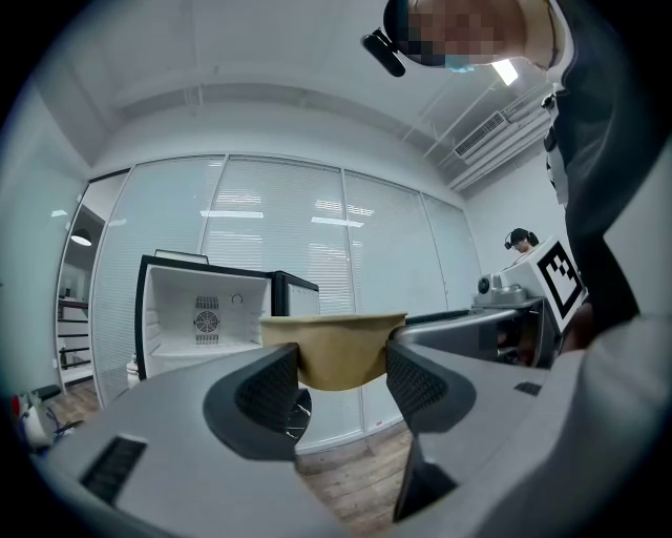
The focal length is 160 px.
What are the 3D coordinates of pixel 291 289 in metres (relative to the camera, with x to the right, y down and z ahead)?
(-0.175, 0.079, 0.561)

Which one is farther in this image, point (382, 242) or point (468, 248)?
point (468, 248)

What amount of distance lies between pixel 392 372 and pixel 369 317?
0.04 meters

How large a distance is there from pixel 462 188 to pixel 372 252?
2.30m

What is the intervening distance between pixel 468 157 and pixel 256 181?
9.213ft

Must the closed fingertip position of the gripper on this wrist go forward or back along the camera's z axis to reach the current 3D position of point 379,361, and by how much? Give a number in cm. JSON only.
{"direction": "back", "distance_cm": 2.1}

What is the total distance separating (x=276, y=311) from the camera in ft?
1.62

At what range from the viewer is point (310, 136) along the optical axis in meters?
1.42

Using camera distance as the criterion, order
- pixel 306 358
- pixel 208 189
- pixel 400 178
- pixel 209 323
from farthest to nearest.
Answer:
pixel 400 178
pixel 208 189
pixel 209 323
pixel 306 358

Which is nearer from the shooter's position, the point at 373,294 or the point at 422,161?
the point at 373,294

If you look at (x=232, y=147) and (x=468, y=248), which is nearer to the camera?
(x=232, y=147)

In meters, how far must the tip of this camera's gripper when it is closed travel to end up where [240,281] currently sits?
0.51

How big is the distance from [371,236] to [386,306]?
60.8cm

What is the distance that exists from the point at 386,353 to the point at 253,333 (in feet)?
2.12

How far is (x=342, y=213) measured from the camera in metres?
1.32

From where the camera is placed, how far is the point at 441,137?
166.4 centimetres

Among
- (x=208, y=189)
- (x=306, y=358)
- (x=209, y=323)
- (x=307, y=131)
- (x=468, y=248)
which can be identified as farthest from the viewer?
(x=468, y=248)

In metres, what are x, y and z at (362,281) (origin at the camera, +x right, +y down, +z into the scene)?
(0.184, 0.104, 1.226)

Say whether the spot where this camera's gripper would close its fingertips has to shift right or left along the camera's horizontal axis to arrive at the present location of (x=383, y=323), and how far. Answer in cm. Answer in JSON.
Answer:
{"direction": "right", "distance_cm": 1.9}

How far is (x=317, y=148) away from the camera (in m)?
1.40

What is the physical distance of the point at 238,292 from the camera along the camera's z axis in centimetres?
61.2

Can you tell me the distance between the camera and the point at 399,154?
6.190ft

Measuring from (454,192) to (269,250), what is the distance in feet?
9.76

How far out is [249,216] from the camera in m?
1.05

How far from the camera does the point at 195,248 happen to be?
34.19 inches

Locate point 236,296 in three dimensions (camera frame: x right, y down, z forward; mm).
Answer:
(-439, 125, 603)

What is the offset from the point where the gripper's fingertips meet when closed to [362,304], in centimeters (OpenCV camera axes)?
(17.0, 22.4, 106.7)
